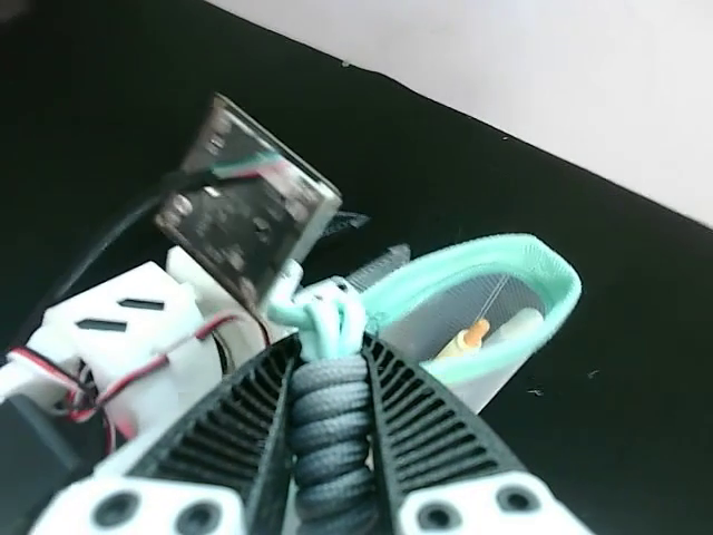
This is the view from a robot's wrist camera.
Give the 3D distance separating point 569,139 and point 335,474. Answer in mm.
Just about 457 millimetres.
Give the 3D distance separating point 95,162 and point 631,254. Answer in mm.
Just about 495 millimetres.
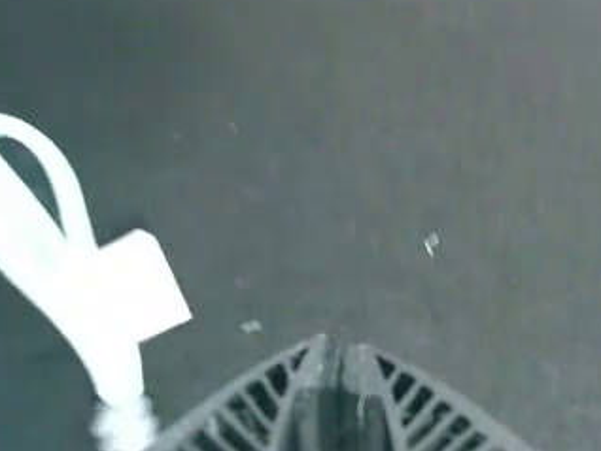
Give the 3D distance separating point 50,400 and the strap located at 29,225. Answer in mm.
Just about 55 millimetres.
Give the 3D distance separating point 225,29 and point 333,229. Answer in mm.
Just about 79 millimetres.
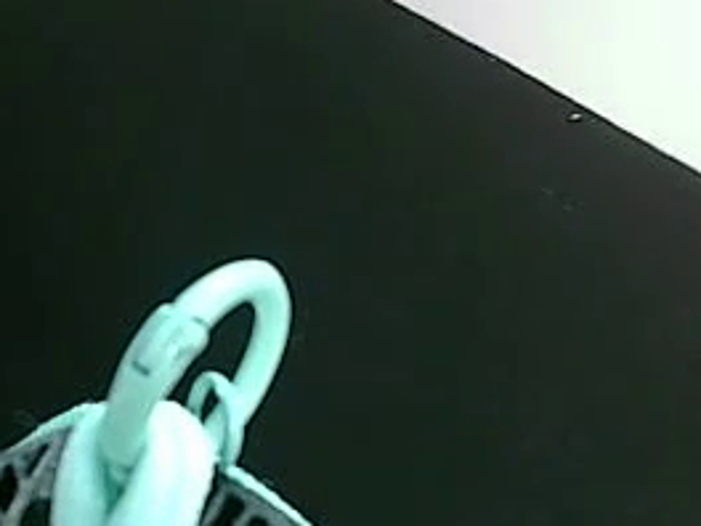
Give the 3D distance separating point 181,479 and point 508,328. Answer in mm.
Just about 335 millimetres.
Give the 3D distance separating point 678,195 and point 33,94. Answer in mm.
Just about 254 millimetres.
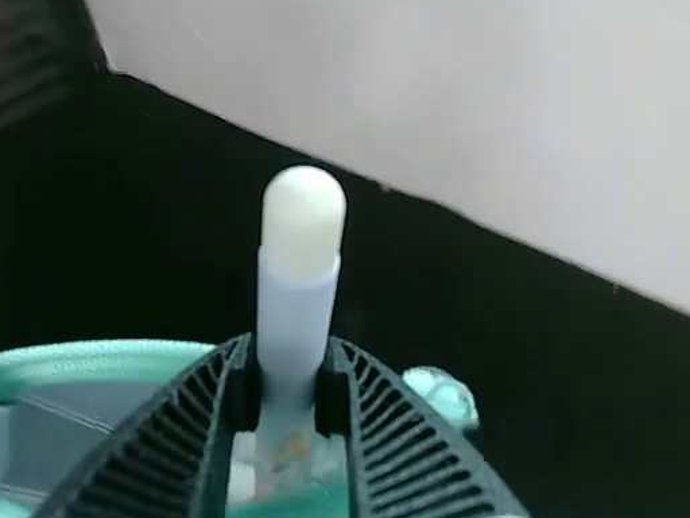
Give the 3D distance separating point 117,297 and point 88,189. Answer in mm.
Just about 138 millimetres.
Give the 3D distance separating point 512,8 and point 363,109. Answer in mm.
Just about 155 millimetres.
